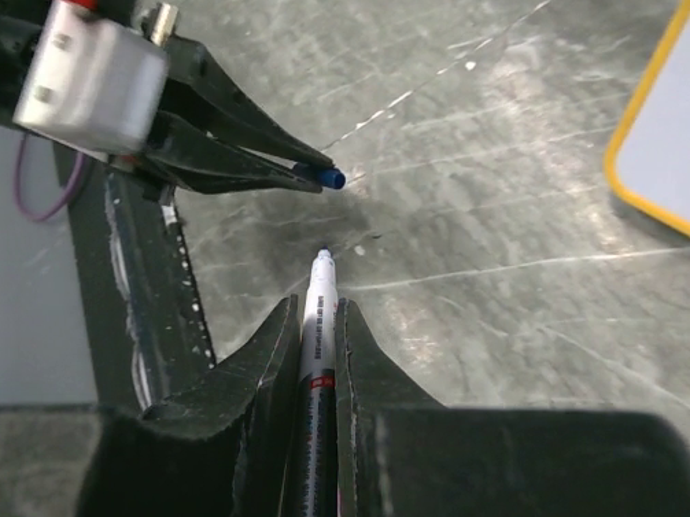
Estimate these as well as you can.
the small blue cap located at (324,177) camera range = 32.3 centimeters
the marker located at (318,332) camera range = 14.4 centimeters
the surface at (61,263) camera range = 49.9 centimeters
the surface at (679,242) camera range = 27.6 centimeters
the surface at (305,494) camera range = 9.8 centimeters
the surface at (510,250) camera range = 31.4 centimeters
